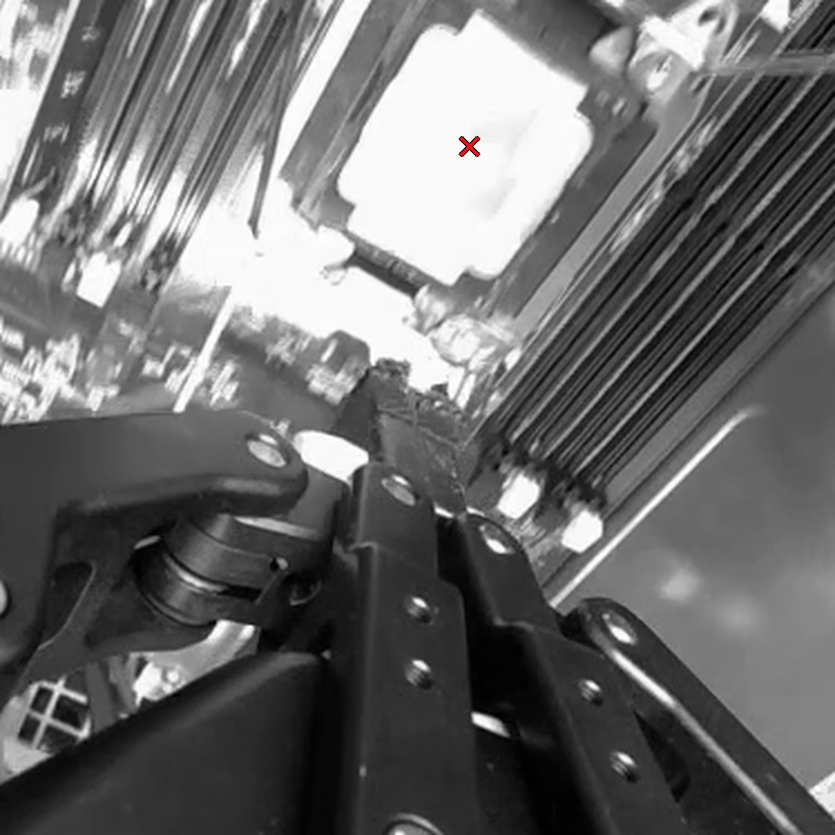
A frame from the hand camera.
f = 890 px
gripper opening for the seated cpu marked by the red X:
0.043 m
